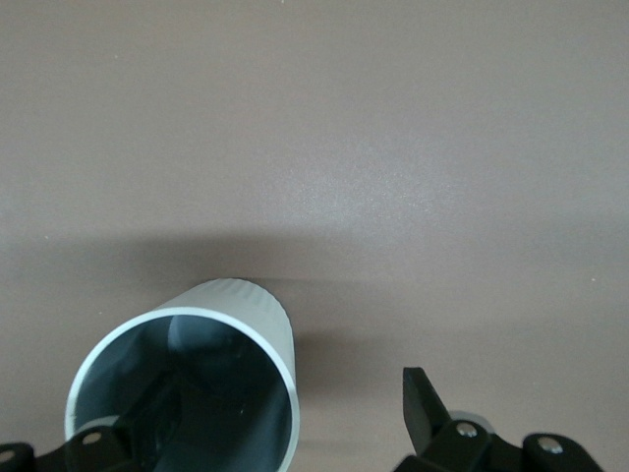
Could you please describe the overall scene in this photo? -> A light-coloured, hollow cylindrical container lies on a plain greyish-beige surface, with its open end towards the camera. Black gripper fingers with metal screws reach in from the bottom of the view, and the left one overlaps the container's opening. Soft shadows fall on the otherwise empty surface.
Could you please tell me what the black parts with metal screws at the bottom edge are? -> The robot gripper's fingers.
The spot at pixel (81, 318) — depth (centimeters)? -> 22.3 cm from the camera.
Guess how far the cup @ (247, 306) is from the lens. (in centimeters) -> 17.0 cm.
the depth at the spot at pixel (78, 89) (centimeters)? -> It's about 21.7 cm away.
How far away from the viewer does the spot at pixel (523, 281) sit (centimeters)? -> Looks like 23.5 cm.
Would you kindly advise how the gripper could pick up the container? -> Gently pinch its wall at the rim.
